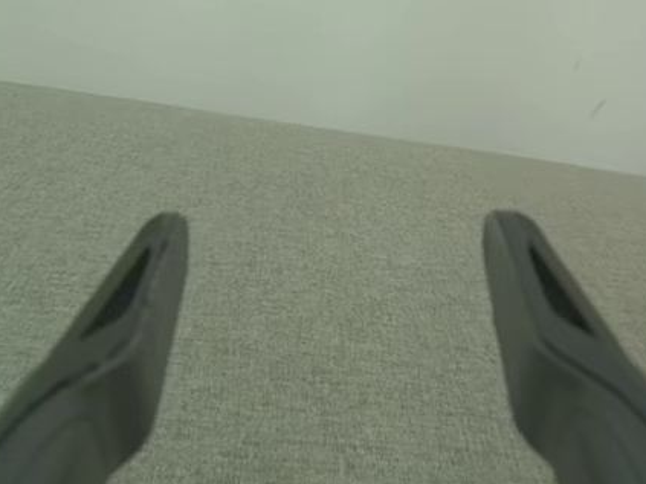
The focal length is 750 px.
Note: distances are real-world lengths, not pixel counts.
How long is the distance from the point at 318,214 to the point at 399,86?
0.303 metres

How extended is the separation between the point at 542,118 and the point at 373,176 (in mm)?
301

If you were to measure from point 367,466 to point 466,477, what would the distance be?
0.032 meters

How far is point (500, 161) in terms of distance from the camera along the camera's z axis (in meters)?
0.478

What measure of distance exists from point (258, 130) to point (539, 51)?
30.3 centimetres

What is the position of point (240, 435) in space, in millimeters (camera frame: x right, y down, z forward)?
(-27, 61, 244)

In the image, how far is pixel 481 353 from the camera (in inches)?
11.53

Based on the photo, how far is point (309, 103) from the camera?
63.5 centimetres

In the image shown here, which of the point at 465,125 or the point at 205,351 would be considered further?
the point at 465,125

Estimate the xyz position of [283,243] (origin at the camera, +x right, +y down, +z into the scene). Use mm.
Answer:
(-18, 1, 335)

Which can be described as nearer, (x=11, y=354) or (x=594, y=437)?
(x=594, y=437)

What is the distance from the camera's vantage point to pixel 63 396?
0.254ft

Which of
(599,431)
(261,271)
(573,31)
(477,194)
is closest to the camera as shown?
(599,431)

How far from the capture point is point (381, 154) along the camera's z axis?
443 millimetres

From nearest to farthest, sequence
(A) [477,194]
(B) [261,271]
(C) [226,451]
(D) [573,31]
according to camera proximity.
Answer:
(C) [226,451] < (B) [261,271] < (A) [477,194] < (D) [573,31]

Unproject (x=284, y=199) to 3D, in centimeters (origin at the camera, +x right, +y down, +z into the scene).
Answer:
(-2.0, -2.1, 36.9)

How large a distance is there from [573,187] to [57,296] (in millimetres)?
311

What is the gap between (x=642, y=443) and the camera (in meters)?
0.071

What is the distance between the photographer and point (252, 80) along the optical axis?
2.043 feet

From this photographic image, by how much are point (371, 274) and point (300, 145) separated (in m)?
0.132

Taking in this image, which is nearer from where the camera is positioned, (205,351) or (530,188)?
(205,351)

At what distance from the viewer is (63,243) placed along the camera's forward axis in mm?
312

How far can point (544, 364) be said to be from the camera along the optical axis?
0.081 meters
